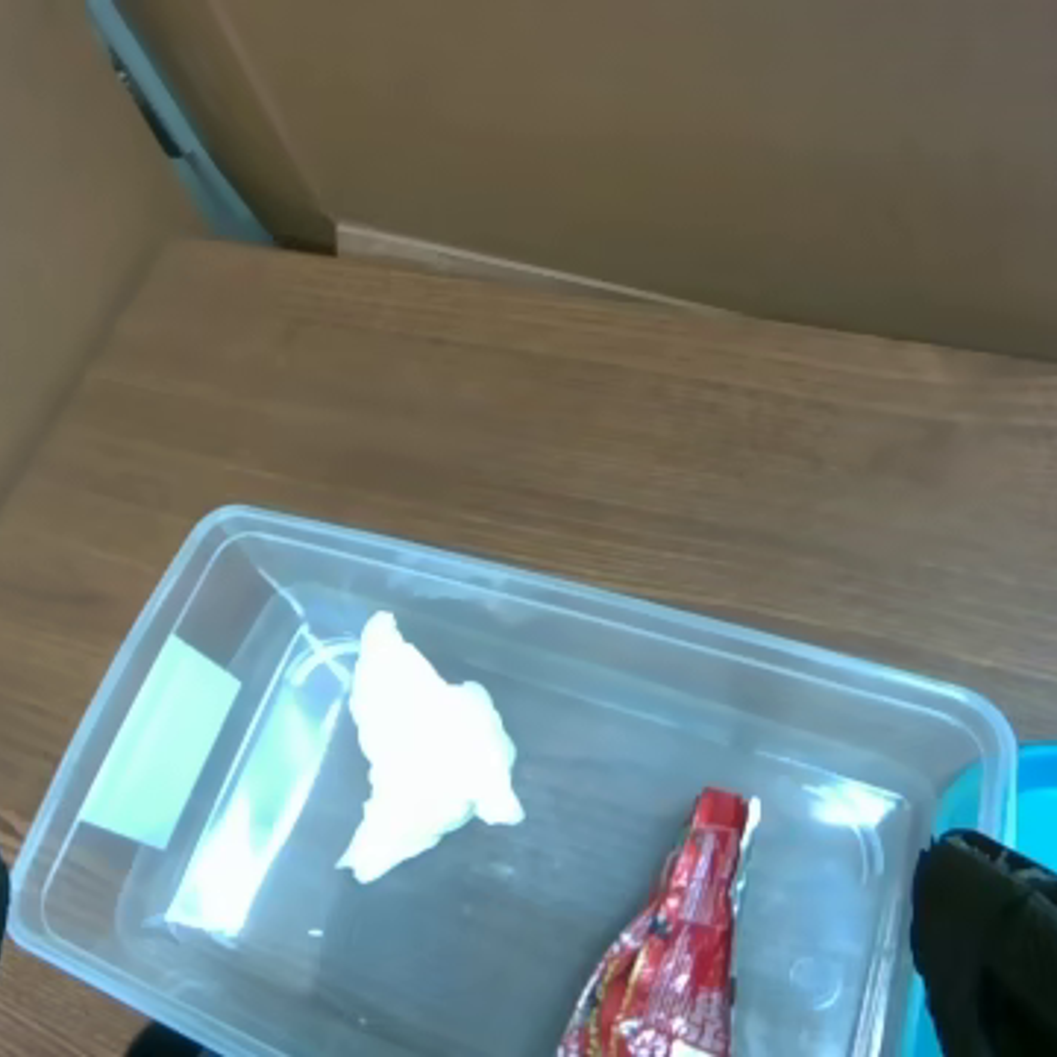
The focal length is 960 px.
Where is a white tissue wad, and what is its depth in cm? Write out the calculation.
Location: (415, 770)
Edges: (358, 746), (514, 756)
Span in pixels = √((514 − 358)² + (756 − 746)²) = 156 px
Actual span ≈ 6.5 cm
Distance from the camera = focal length × actual span / span in pixels = 960 × 6.5 / 156 = 40.0 cm
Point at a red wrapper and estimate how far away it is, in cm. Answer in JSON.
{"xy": [676, 941], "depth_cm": 35.2}
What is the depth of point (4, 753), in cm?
50.2
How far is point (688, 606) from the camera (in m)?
0.452
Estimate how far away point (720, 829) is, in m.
0.354
